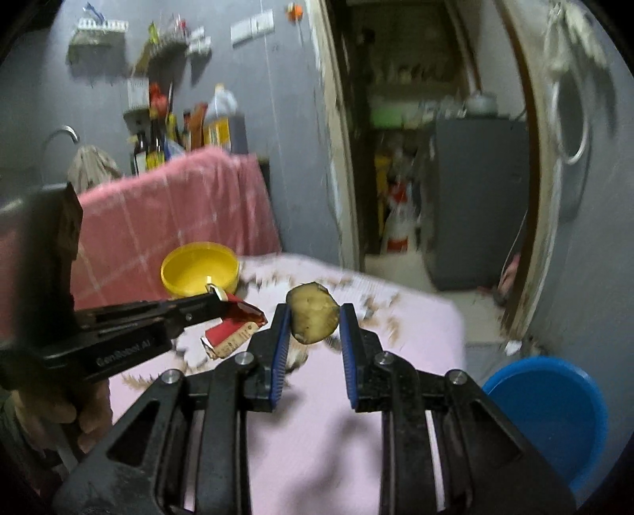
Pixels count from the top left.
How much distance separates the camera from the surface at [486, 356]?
688 millimeters
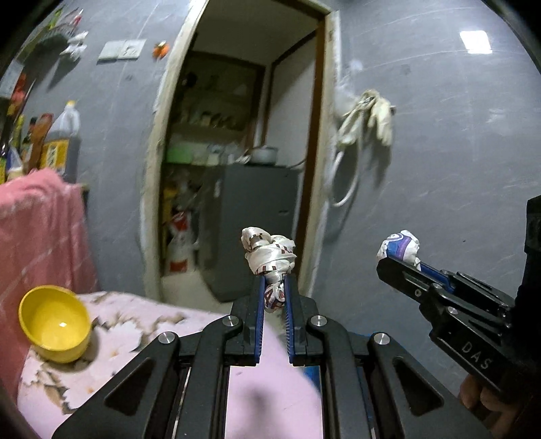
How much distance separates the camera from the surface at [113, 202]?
530 millimeters
